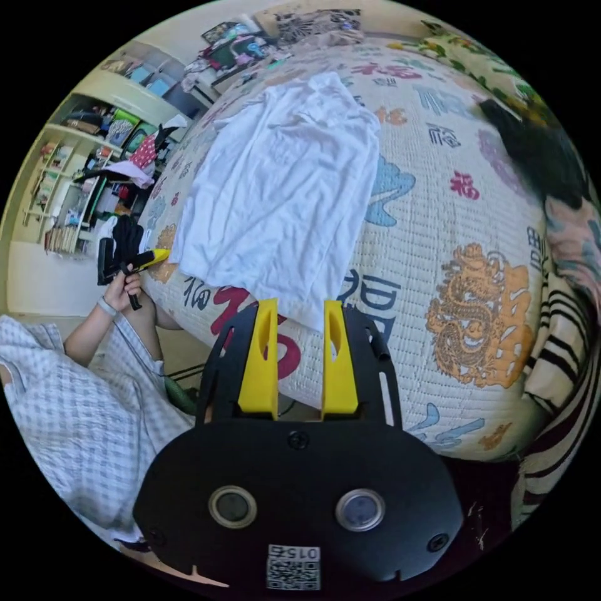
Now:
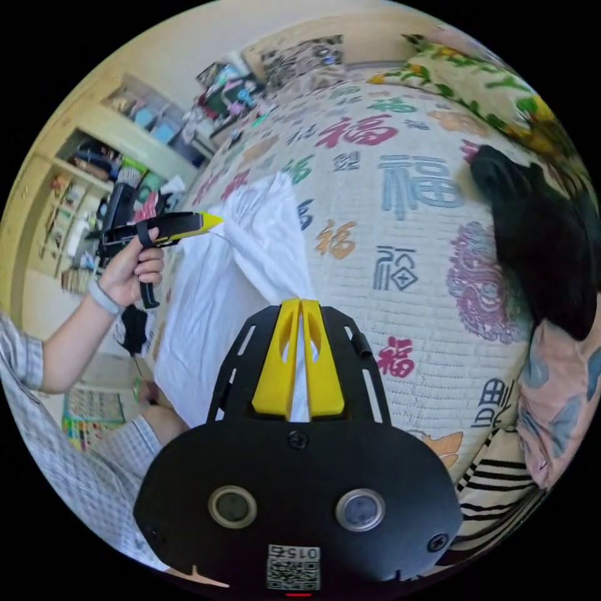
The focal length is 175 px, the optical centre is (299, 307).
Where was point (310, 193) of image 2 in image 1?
[357, 93]
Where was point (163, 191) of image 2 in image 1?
[164, 126]
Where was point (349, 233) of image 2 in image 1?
[400, 113]
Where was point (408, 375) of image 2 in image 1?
[476, 199]
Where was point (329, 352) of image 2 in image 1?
moved
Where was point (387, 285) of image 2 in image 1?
[440, 142]
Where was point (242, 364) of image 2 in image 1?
on the gripper
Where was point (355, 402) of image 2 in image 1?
on the gripper
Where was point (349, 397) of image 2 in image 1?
on the gripper
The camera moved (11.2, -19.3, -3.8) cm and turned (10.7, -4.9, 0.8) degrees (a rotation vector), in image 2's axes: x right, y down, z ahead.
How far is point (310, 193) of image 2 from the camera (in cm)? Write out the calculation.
In image 1: (357, 93)
Lens distortion: too large to triangulate
Depth ≈ 28.5 cm
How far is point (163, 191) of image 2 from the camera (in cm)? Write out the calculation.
In image 1: (164, 126)
Lens distortion: too large to triangulate
Depth ≈ 76.7 cm
